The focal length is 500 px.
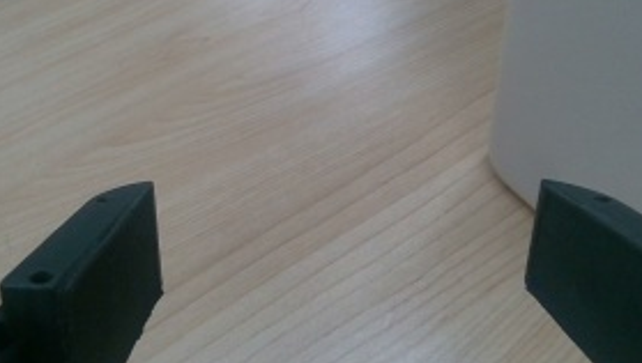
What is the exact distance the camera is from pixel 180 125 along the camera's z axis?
10.60 inches

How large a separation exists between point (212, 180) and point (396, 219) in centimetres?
9.0

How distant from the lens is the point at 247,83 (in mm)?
284

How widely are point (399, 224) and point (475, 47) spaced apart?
126 millimetres

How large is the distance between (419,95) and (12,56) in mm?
279

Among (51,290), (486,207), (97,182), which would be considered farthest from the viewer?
(97,182)

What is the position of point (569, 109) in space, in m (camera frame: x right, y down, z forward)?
(0.083, -0.024, 0.172)

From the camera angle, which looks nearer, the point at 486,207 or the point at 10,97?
the point at 486,207

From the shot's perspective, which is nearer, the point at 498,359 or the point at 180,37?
the point at 498,359

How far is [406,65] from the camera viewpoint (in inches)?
11.02

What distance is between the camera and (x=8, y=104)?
0.30m

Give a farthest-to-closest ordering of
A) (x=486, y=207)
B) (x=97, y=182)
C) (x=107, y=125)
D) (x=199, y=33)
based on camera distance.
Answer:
(x=199, y=33) > (x=107, y=125) > (x=97, y=182) > (x=486, y=207)

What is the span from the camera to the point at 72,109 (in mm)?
288

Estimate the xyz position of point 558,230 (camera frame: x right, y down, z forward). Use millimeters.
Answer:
(43, 9, 93)

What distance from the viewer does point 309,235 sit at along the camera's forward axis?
0.713 ft

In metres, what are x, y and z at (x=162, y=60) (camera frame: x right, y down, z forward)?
(-0.101, -0.076, 0.308)

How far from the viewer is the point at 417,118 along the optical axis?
0.25 meters

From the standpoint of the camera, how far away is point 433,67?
27.6 cm

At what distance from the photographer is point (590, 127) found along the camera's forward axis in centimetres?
16.8

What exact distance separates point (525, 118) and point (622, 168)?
0.04 meters

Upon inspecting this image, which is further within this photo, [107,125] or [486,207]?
[107,125]

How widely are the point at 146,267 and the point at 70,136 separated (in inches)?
8.60

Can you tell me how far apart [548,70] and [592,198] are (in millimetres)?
94
